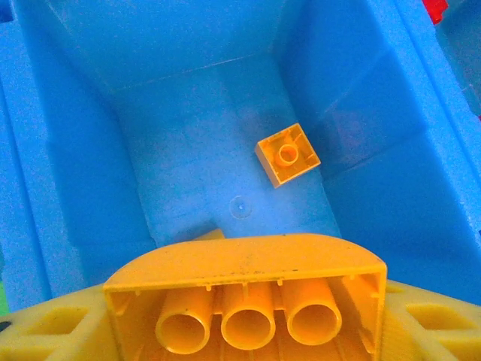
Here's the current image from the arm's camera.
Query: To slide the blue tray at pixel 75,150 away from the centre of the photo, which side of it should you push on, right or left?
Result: Right.
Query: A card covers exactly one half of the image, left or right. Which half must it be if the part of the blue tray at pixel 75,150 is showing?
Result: Right.
